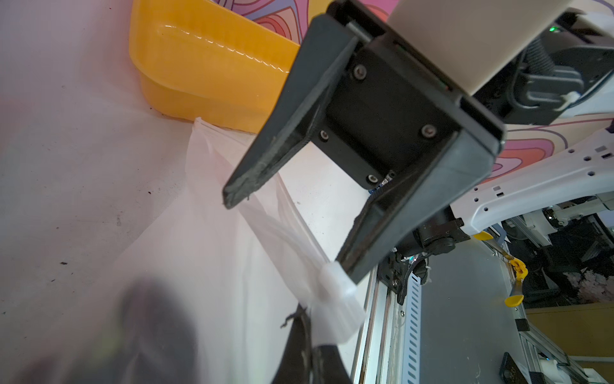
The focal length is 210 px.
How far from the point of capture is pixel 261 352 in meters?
0.26

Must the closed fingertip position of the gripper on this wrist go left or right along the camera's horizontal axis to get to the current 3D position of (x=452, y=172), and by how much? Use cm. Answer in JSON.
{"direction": "right", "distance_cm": 5.7}

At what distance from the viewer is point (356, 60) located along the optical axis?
0.10 meters

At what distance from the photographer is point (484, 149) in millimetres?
85

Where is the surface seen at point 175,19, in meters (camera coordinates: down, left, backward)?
(-0.303, 0.254, -0.410)

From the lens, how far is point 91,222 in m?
0.23

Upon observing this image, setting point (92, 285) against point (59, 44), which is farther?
point (59, 44)

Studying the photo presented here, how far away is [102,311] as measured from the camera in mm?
203

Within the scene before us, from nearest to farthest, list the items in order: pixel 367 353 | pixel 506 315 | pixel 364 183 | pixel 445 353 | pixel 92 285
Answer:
pixel 364 183 → pixel 92 285 → pixel 367 353 → pixel 445 353 → pixel 506 315

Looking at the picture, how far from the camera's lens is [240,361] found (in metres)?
0.24

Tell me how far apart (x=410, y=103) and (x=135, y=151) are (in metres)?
0.33

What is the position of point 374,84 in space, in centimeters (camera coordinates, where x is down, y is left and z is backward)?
(-4.4, -3.0, -9.7)

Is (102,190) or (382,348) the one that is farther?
(382,348)

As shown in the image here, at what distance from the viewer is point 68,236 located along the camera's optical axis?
0.21 meters

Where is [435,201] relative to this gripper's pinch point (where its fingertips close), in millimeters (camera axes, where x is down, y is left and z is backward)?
(-46, -51, 9)

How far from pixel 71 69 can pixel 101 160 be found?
14.1 cm

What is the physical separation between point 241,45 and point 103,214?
41.0 cm

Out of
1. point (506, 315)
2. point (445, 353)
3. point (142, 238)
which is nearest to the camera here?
point (142, 238)

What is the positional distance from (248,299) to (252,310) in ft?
0.04

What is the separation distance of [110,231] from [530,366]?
90.0 centimetres

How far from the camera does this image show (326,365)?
61 millimetres

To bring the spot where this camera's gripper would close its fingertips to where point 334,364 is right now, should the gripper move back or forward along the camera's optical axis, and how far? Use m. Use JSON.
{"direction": "back", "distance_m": 0.034}

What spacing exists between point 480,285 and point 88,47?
94.7 cm

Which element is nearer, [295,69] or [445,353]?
[295,69]

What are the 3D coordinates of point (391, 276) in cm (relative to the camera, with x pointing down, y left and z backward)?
(15.9, -15.9, -41.2)

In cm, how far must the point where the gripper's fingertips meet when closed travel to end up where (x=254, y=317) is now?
21.1

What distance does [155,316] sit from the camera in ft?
0.72
